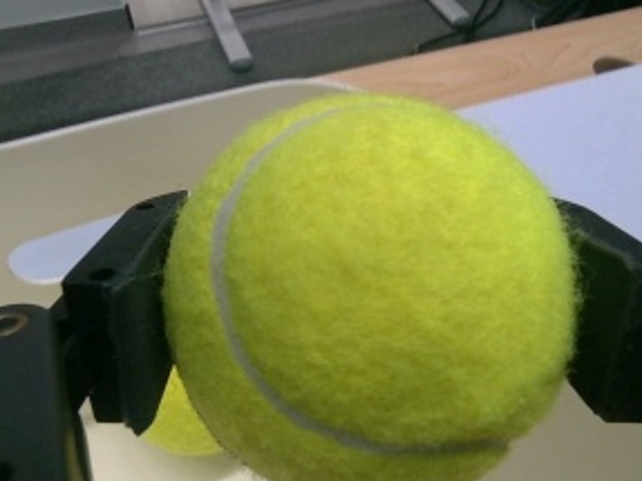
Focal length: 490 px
**What width must the gripper clear to close on the tennis ball at pixel (370, 278) (m)?**
0.049

